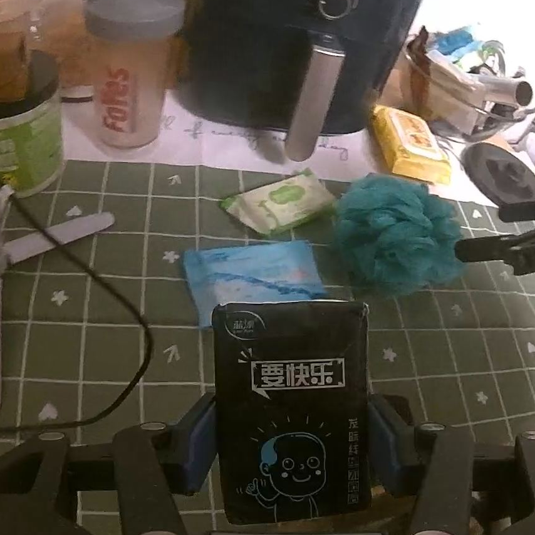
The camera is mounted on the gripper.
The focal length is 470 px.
Wiping the photo from its left edge toward its right edge, which gets reached sooner, the blue wipes packet near 251,278 or the pouf?
A. the pouf
B. the blue wipes packet
B
Suppose the robot is aiming for the green-and-white wipes packet near 279,201 but is positioned above the pouf by mistake. To fix this, should it move left or right?
A. left
B. right
A
